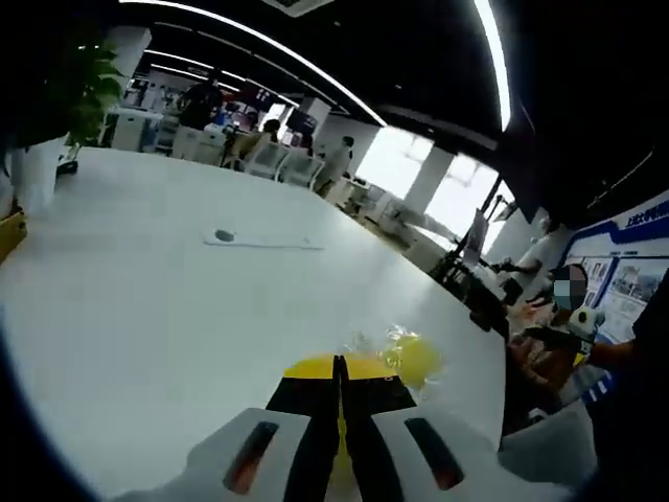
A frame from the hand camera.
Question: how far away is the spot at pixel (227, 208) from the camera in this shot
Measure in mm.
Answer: about 492 millimetres

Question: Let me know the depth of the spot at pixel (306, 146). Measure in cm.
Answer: about 305 centimetres

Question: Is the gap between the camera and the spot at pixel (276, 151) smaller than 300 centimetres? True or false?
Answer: true

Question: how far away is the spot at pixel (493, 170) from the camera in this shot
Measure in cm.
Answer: about 374 centimetres

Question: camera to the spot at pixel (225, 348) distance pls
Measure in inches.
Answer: about 8 inches

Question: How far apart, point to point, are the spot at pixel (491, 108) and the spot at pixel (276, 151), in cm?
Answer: about 307 centimetres

